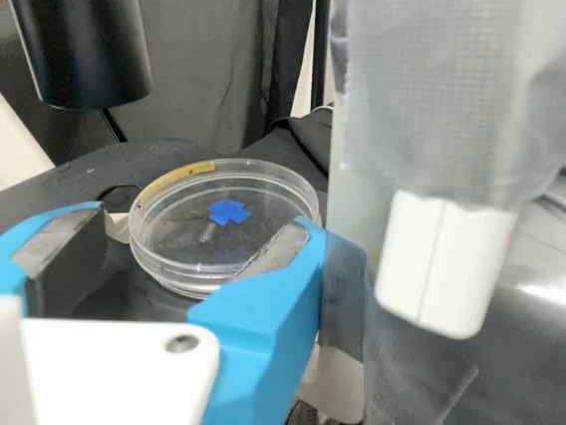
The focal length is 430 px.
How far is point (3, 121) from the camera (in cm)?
28.8
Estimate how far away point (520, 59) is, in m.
0.063
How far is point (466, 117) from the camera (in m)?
0.069
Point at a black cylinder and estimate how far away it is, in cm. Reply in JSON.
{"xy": [79, 36], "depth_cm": 16.3}
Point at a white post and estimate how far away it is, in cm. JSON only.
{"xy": [442, 264], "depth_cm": 7.8}
